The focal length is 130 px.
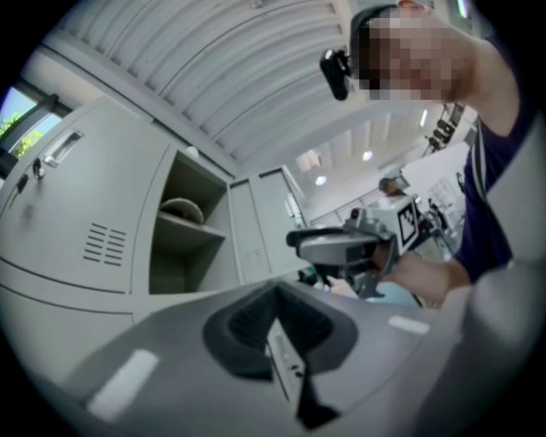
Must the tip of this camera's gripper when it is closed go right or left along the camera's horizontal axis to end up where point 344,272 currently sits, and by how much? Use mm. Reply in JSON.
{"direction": "right", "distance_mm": 103}

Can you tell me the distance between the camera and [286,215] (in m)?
0.443

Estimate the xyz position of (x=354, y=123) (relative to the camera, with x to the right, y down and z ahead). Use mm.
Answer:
(989, -1167, 1213)

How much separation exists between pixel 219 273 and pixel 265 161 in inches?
55.19

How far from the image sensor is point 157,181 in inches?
9.67

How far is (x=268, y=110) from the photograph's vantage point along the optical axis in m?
1.169

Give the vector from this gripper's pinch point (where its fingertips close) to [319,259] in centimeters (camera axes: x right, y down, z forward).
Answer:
(4.5, -0.6, 3.1)

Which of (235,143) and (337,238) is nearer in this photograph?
(337,238)

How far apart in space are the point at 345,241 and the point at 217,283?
0.471 meters

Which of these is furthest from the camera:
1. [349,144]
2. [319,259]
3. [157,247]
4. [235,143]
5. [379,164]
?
[379,164]

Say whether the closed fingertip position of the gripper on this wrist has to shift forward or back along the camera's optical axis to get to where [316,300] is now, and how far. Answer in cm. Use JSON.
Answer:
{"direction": "back", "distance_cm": 4.8}

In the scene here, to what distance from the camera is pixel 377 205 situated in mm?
165

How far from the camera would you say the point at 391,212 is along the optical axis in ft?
0.413

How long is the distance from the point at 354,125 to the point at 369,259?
185.1 centimetres

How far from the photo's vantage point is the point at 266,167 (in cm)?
158.0

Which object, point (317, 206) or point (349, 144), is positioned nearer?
point (349, 144)

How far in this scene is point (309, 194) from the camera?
21.923 feet

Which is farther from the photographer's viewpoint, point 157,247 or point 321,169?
point 321,169

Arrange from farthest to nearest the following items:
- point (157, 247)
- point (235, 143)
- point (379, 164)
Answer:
point (379, 164)
point (235, 143)
point (157, 247)

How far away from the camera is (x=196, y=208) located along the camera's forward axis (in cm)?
34.4

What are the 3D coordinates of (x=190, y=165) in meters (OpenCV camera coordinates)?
(-0.303, -0.194, 0.402)

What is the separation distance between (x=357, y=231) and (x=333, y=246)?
0.063m

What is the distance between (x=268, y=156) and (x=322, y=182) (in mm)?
5405

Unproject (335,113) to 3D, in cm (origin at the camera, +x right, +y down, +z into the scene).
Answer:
(73.3, -124.9, 118.7)

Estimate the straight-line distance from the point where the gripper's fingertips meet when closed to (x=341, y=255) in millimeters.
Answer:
74

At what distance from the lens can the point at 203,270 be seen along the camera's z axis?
0.482 m

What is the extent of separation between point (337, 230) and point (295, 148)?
151.2 centimetres
